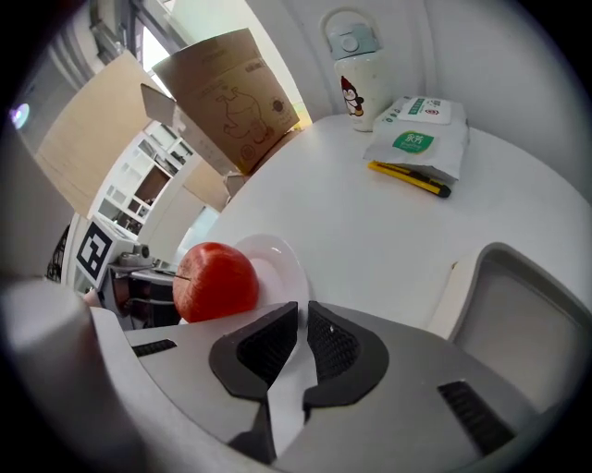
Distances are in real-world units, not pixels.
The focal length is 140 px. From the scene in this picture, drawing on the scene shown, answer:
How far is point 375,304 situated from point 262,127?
1.826 feet

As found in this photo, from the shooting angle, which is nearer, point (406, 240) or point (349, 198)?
point (406, 240)

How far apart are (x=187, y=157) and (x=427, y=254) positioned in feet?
11.029

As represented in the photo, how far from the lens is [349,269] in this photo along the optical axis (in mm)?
118

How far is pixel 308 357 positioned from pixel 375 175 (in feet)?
0.701

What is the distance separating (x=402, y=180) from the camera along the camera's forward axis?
0.134 meters

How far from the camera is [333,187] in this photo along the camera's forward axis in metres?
0.176

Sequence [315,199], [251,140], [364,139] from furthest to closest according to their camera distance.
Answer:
[251,140], [364,139], [315,199]

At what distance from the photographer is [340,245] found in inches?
5.24

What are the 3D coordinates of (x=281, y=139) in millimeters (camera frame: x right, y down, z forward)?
(-77, -363, 468)

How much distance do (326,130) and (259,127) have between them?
264 millimetres

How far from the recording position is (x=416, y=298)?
82mm

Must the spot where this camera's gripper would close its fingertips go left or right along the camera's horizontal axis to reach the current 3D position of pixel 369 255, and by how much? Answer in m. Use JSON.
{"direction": "right", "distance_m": 0.067}

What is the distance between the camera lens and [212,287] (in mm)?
105

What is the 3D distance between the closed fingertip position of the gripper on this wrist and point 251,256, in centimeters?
7.9

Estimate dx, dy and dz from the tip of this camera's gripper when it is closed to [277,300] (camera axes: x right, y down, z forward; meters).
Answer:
(-0.018, 0.013, 0.025)

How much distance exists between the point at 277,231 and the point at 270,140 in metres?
0.431

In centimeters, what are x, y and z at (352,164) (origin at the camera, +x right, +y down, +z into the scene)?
(7.3, -10.1, 18.1)

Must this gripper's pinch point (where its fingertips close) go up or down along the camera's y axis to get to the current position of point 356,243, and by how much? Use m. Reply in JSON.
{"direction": "up", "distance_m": 0.045}

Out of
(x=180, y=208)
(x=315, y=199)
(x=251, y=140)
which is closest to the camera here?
(x=315, y=199)

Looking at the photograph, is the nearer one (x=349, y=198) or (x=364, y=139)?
(x=349, y=198)

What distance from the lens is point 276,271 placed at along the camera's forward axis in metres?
0.143

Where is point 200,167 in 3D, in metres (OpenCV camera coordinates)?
(-0.785, -0.523, 0.878)

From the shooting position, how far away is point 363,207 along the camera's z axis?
14.2 cm

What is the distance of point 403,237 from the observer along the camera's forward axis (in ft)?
0.355

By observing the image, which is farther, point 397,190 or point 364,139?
point 364,139

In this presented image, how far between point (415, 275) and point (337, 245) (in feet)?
0.244
